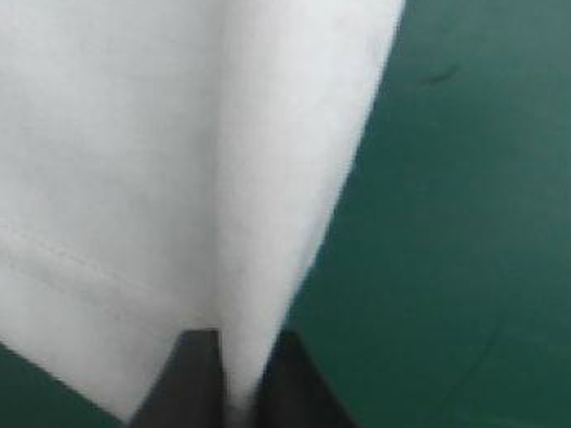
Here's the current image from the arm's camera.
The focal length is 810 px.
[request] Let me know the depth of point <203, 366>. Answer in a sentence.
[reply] Point <203, 366> has a depth from the camera of 0.105 metres.
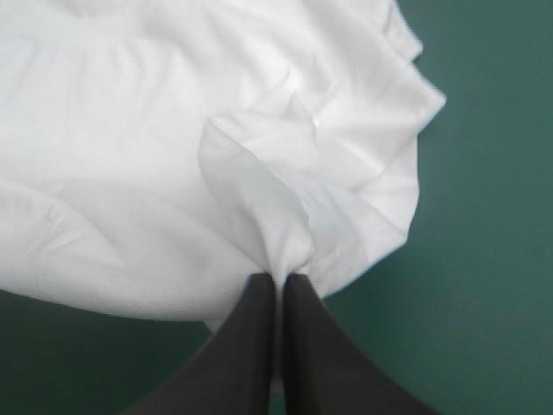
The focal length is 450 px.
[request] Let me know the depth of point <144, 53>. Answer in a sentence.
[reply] Point <144, 53> has a depth from the camera of 0.286 metres.
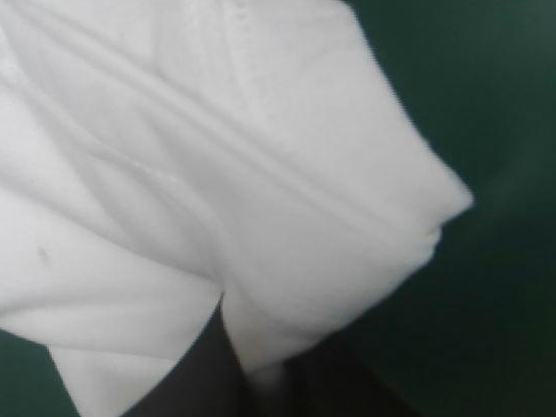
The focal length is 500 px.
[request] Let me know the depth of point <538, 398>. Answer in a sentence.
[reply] Point <538, 398> has a depth from the camera of 0.102 metres.
